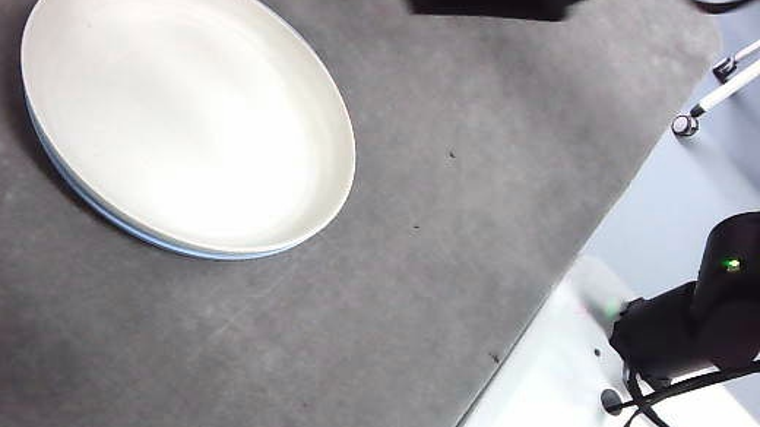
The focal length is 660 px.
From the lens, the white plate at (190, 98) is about 17 inches away.
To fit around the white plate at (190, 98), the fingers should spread 8 inches.
